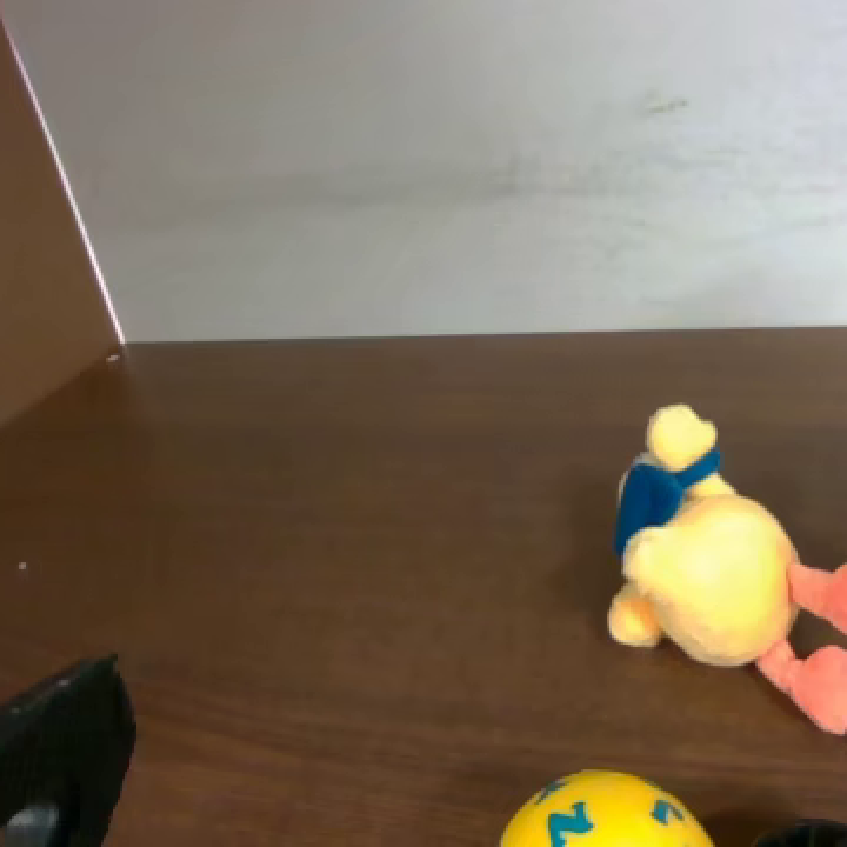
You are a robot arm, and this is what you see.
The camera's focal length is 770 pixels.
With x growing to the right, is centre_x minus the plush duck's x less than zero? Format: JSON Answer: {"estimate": "yes"}
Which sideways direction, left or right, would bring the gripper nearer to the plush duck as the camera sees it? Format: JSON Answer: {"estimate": "right"}
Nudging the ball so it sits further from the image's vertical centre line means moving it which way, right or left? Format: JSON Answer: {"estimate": "right"}
